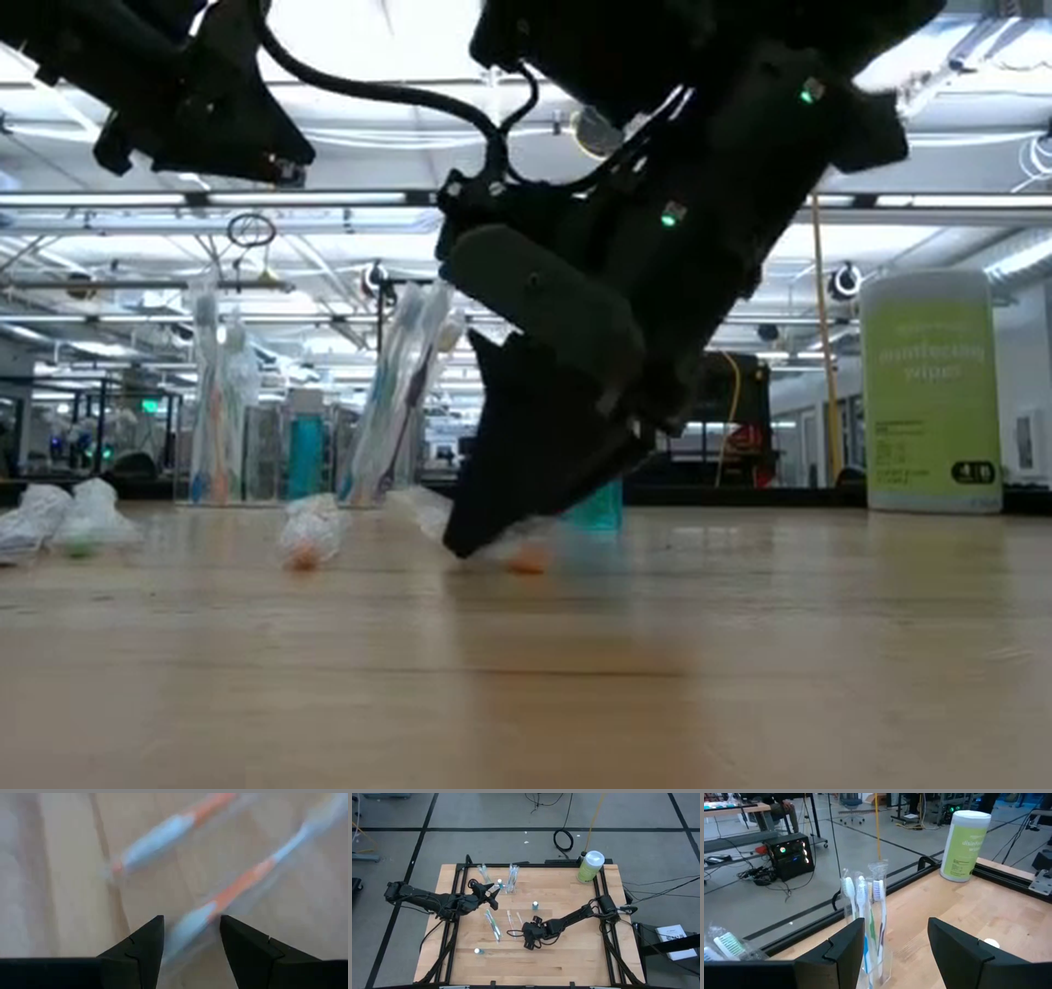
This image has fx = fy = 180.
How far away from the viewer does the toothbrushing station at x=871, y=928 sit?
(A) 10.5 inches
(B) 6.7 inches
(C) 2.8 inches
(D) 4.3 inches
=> (A) 10.5 inches
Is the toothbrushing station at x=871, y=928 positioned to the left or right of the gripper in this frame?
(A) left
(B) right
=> (A) left
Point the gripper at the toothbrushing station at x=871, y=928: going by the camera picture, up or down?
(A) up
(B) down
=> (B) down
